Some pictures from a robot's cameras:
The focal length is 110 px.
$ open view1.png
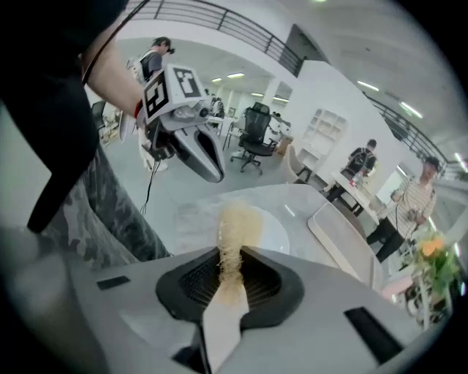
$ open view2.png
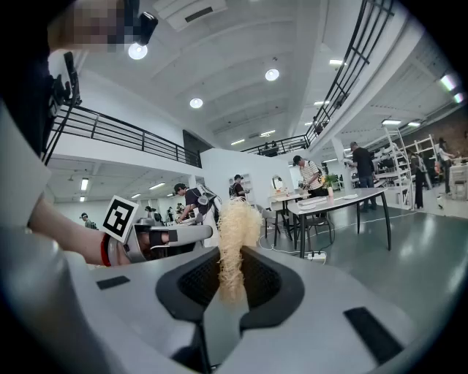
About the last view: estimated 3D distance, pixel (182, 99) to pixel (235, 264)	5.39 metres
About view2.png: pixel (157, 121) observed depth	3.43 metres
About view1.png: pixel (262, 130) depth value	1.73 metres
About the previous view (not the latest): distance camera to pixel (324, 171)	2.59 metres
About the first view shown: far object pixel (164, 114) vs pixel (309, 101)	pixel (309, 101)
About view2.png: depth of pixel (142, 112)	2.83 metres
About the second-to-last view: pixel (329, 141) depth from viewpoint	2.30 metres
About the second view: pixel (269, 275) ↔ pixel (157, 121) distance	5.26 metres
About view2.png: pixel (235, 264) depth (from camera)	0.09 metres
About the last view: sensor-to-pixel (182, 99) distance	3.48 metres
